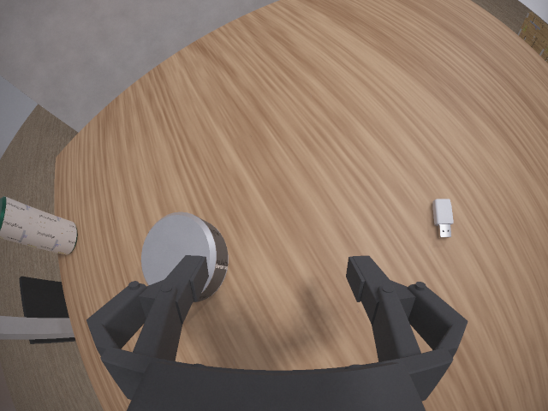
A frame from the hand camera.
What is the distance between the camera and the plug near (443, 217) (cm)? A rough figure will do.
19 centimetres
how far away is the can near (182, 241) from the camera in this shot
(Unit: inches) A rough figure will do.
8 inches
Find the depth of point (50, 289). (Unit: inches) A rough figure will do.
47 inches
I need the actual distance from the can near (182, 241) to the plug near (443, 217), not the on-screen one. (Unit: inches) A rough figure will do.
9 inches
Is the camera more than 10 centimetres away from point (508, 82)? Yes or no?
Yes
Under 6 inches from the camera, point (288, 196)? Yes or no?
No
